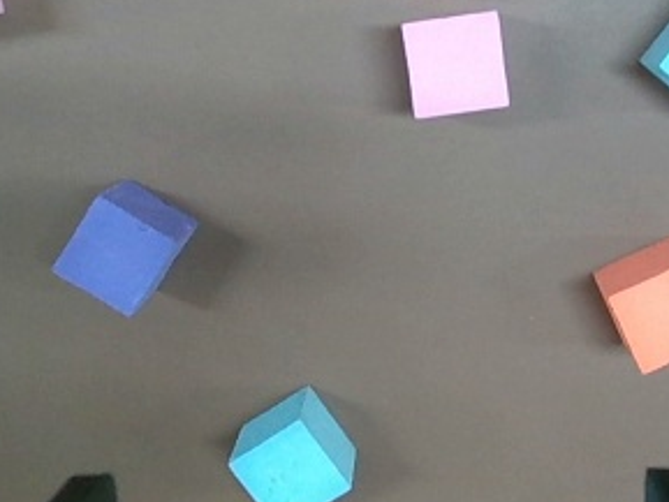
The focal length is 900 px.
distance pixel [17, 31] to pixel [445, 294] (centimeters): 34.3
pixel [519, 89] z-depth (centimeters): 59.2
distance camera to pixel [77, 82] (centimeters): 62.4
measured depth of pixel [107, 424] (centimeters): 69.0
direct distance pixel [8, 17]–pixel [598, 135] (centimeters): 40.7
